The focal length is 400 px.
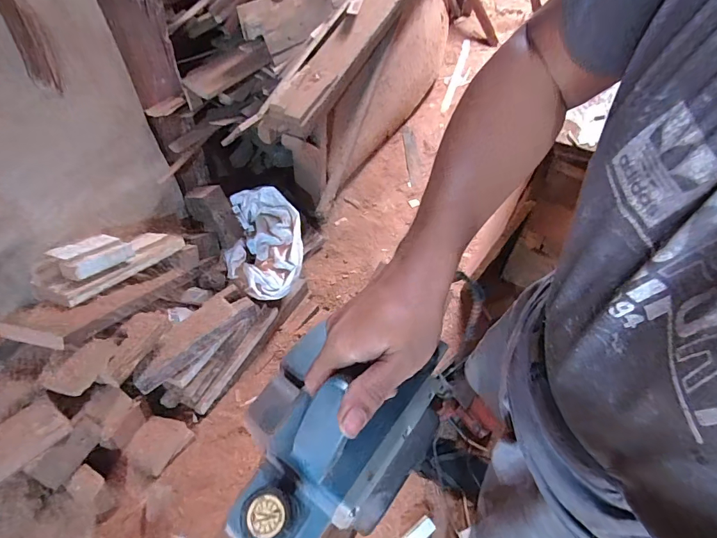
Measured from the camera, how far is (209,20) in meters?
1.31

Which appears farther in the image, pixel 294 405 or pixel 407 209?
pixel 407 209

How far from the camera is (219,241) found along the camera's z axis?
1.40 metres

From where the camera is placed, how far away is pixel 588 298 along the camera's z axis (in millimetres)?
298

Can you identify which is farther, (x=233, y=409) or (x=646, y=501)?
(x=233, y=409)

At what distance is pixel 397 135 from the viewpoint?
197.4 centimetres

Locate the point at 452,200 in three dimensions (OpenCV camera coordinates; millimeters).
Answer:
(80, -59, 344)

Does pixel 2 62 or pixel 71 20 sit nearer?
pixel 2 62

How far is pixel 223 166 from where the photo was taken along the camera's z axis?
5.436 ft

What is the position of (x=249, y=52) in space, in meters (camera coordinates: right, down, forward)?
(-0.348, -0.689, 1.287)

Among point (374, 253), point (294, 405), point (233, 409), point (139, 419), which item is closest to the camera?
point (294, 405)

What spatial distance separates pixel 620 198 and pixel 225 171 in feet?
5.37

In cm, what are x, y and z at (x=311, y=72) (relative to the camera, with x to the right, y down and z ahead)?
(-14.7, -61.5, 126.3)

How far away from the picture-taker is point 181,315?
1.28 m

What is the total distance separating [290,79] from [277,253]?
54.7 centimetres

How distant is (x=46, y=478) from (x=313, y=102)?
1.11m

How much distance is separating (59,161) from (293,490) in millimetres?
971

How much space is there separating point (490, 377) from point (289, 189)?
1319mm

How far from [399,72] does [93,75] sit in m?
1.23

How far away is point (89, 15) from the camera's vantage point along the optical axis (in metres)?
0.92

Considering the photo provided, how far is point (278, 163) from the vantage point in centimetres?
176.4

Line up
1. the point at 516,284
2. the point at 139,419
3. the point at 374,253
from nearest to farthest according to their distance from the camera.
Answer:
1. the point at 139,419
2. the point at 516,284
3. the point at 374,253

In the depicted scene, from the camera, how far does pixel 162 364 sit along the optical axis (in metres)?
1.05
